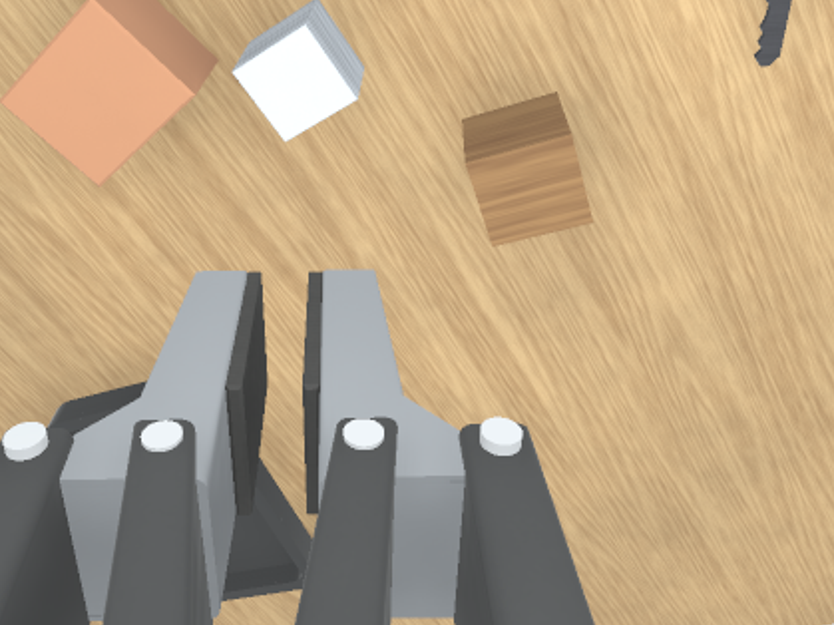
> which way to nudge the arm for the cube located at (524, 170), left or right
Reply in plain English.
The answer is right.
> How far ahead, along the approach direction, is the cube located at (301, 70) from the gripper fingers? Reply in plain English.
112mm.
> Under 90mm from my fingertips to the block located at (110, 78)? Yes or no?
no
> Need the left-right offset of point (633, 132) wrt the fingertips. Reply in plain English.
I'd say 105mm to the right.
